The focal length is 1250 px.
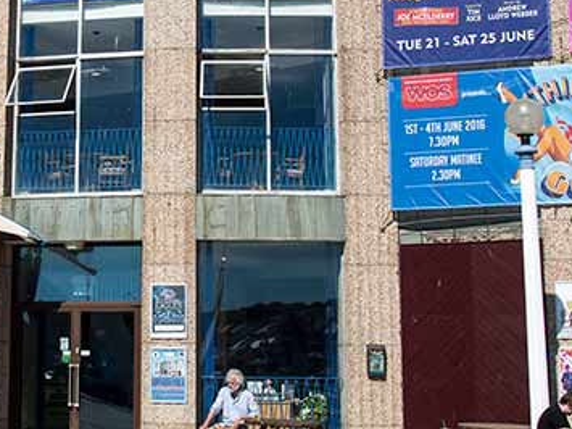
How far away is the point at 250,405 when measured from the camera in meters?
16.9

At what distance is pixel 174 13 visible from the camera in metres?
21.0

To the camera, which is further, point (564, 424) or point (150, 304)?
point (150, 304)

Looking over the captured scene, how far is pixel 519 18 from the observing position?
66.6ft

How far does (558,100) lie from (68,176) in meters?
8.09

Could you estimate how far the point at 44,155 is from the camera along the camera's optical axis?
21467 mm

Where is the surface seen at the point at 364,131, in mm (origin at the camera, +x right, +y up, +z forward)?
(1288, 1379, 20985)

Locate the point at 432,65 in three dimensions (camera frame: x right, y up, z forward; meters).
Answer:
(2.36, 2.43, 20.70)

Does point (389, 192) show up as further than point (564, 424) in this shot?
Yes

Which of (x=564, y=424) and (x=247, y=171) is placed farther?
(x=247, y=171)

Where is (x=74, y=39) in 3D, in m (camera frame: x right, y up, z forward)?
(-3.68, 3.05, 21.55)

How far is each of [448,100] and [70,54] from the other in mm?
6493

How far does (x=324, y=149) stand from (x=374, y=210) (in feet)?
4.41

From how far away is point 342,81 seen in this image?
21.1m

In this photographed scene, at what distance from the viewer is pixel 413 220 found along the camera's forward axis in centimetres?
2074

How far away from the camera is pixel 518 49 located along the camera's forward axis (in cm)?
2026

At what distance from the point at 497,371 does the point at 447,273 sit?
65.2 inches

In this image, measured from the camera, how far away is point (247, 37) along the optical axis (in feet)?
70.5

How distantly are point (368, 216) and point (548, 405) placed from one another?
5453 millimetres

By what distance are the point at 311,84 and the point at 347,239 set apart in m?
2.70

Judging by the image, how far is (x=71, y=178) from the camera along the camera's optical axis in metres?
21.3
